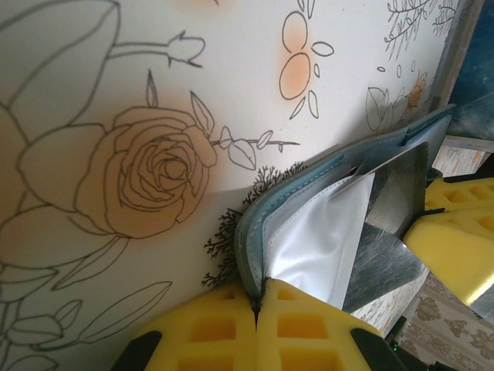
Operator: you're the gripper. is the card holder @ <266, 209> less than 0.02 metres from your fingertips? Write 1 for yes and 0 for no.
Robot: 0
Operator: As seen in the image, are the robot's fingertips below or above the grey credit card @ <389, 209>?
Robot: below
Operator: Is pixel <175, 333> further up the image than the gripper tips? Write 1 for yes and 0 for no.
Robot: 0
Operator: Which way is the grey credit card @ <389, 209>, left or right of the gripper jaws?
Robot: right
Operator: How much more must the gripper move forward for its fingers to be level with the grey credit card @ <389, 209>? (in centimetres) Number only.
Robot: 3
